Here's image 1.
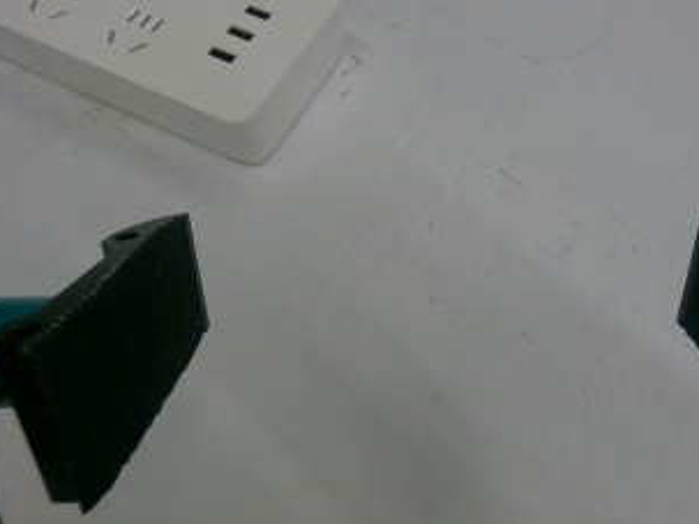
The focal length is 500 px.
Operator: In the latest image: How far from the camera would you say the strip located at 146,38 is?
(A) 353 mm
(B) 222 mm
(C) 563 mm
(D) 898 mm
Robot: (B)
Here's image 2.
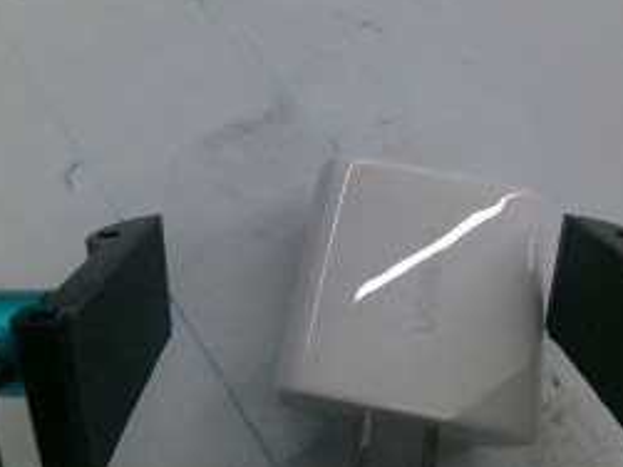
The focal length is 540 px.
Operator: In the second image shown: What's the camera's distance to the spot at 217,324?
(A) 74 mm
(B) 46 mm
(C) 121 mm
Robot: (C)
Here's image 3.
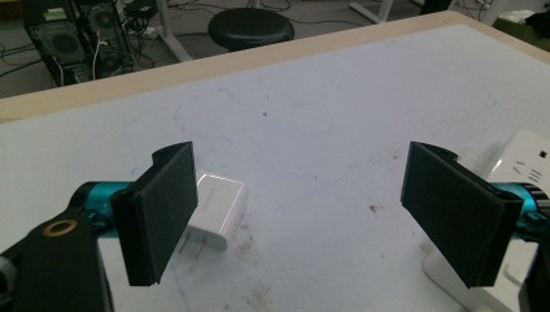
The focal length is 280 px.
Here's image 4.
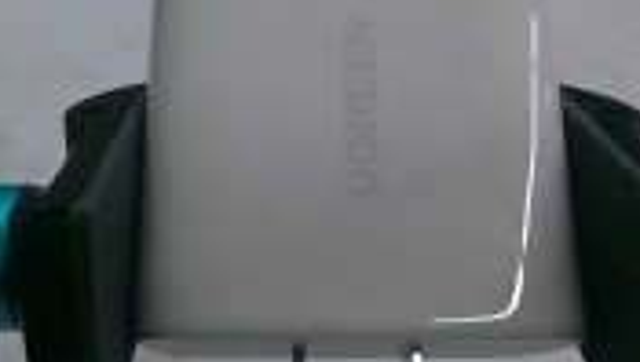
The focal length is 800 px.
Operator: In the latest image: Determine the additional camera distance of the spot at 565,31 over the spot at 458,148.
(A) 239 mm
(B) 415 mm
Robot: (A)
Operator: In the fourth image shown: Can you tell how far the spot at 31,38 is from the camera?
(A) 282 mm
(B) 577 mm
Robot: (A)
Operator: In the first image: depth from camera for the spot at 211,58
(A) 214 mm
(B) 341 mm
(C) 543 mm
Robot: (A)
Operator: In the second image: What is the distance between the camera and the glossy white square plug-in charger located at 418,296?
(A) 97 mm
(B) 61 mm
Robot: (A)
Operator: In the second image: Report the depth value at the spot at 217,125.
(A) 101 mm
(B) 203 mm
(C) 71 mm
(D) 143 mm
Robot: (D)
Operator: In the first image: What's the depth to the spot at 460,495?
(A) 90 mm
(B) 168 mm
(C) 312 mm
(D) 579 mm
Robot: (B)
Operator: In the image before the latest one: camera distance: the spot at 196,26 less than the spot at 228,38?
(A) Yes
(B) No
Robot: (B)
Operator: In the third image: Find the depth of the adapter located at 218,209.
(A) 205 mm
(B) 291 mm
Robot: (A)
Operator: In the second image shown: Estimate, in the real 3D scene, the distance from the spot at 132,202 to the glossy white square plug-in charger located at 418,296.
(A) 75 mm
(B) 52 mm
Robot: (A)
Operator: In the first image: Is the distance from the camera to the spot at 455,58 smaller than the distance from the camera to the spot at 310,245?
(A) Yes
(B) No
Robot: (B)
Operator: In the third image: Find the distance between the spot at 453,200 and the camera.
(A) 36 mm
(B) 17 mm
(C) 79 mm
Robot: (C)
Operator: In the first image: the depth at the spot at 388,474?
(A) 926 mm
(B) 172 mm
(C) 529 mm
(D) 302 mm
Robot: (B)
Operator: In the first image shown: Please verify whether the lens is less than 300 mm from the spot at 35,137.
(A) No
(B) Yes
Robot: (B)
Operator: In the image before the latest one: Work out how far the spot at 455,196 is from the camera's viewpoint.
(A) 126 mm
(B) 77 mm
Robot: (B)
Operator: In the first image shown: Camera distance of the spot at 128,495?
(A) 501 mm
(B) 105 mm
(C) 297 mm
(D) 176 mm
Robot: (D)
